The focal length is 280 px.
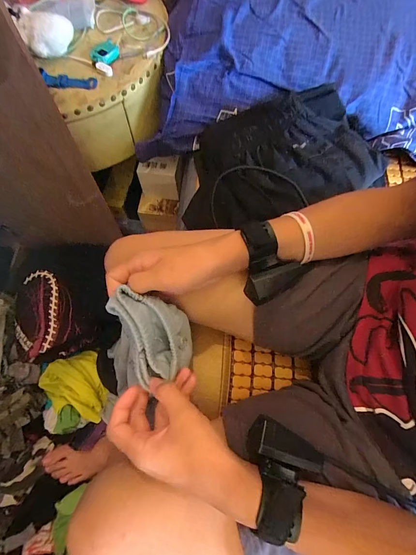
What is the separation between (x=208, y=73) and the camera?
20.59 inches

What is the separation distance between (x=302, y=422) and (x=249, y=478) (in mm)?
113

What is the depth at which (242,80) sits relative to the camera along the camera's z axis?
530 mm

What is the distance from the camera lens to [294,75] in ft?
1.76

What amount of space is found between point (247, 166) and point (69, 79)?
0.36 meters

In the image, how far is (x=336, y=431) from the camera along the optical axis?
315 millimetres

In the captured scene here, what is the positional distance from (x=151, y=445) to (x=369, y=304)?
29.6 centimetres

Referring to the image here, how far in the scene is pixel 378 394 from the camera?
0.31 metres

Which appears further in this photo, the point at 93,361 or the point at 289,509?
the point at 93,361

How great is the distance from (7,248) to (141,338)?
2.846 feet

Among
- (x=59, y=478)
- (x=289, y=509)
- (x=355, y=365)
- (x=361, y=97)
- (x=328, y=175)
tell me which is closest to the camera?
(x=289, y=509)

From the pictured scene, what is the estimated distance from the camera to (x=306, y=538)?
0.23 m

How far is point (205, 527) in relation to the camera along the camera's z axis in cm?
28.0

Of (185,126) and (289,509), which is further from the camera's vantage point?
(185,126)

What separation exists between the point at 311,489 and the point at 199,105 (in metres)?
0.60

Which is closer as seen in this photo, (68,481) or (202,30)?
(202,30)

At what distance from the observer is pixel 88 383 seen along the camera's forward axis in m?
0.74

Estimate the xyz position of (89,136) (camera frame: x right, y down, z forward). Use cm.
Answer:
(-22.7, -27.0, 54.5)

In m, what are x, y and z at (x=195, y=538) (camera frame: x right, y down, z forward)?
(-0.013, 0.254, 0.277)

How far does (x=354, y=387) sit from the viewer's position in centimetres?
33.1

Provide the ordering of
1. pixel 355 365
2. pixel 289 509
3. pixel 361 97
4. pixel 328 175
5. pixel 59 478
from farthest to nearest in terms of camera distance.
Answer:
1. pixel 59 478
2. pixel 361 97
3. pixel 328 175
4. pixel 355 365
5. pixel 289 509

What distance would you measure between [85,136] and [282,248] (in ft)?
1.47

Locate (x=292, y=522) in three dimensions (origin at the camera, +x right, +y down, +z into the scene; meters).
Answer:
(0.070, 0.203, 0.235)
